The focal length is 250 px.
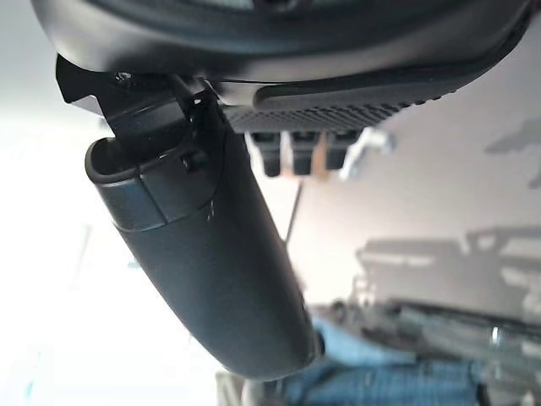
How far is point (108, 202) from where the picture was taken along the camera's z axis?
0.203ft

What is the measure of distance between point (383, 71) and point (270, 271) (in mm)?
68

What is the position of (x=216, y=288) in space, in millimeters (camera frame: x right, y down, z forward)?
(-17, 25, 81)

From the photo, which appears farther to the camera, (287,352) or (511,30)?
(287,352)

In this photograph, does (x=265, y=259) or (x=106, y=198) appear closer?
(x=106, y=198)

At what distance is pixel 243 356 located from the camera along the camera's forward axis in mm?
102

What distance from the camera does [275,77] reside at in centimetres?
6.1

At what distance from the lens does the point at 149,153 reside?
0.197ft

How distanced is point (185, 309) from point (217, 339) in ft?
0.065

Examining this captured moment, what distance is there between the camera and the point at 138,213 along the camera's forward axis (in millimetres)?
63

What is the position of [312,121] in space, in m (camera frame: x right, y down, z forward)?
(0.017, -0.037, 0.103)

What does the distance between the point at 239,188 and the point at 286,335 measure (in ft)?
0.211

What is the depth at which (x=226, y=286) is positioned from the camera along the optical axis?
8.1cm

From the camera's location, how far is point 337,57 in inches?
2.22

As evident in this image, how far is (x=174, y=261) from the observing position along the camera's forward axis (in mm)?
73

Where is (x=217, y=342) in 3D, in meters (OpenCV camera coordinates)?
(-0.020, 0.050, 0.097)

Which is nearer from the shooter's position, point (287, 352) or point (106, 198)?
point (106, 198)

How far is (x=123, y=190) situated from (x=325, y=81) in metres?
0.057

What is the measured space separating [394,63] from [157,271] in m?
0.083

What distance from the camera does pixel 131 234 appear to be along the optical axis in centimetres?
6.9

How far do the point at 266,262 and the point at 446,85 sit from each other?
0.237ft
